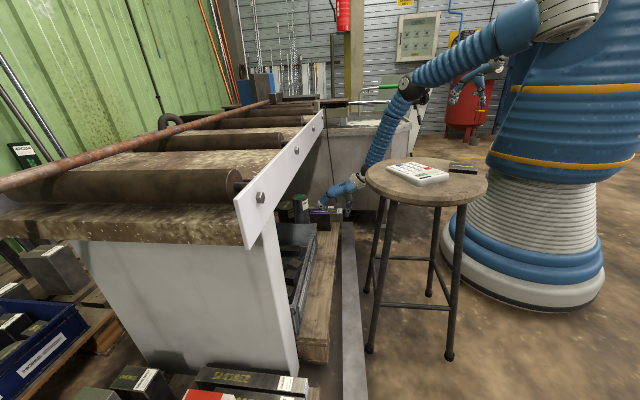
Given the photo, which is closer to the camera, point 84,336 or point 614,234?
point 84,336

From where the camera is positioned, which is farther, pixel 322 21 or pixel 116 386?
pixel 322 21

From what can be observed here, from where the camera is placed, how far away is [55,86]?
148.1 centimetres

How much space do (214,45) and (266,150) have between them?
309.0cm

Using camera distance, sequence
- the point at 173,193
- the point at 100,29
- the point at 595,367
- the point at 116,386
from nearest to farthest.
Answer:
the point at 173,193, the point at 116,386, the point at 595,367, the point at 100,29

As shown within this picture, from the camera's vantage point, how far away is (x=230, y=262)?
20.14 inches

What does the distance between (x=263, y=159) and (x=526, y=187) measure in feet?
3.138

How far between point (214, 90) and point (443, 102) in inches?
124.63

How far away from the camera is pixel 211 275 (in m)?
0.537

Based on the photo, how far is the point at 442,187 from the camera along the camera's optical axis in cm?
59.9

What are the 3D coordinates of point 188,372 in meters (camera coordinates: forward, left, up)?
(0.751, 0.407, -0.534)

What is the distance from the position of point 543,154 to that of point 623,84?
0.743ft

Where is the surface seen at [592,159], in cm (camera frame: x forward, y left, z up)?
(73.4, -82.3, 12.2)

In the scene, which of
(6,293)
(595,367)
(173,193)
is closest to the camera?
(173,193)

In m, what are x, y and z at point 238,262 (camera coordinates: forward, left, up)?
(0.509, 0.171, -0.131)

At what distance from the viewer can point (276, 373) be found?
688mm

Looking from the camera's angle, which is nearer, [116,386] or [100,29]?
[116,386]

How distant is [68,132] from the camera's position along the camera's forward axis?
1550 millimetres

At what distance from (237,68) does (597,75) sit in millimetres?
3726

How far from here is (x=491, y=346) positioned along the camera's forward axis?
86.3 centimetres

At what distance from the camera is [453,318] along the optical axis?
2.486 ft

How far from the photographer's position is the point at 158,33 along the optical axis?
2275 mm

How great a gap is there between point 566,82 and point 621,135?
0.218 metres
